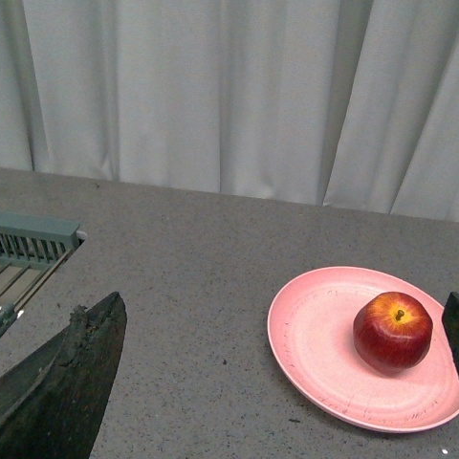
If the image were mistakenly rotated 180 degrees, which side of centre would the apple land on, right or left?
Left
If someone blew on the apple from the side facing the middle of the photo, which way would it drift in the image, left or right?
Right
